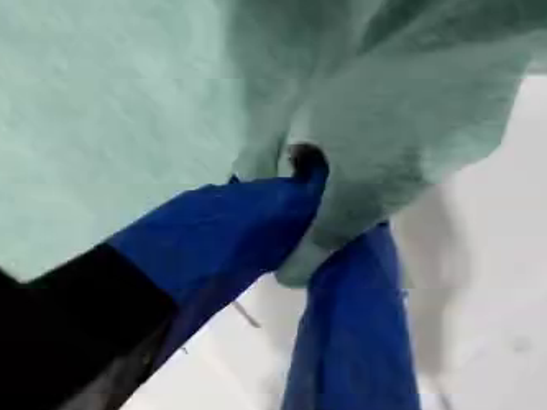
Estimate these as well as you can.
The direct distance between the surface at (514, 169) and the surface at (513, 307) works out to 5.5 cm.
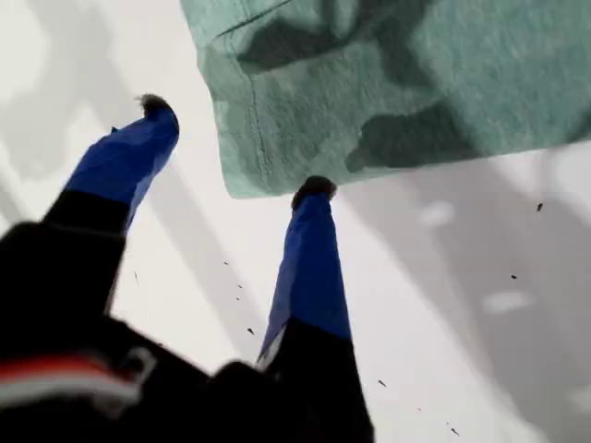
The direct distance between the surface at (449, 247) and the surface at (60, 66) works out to 19.2 cm.
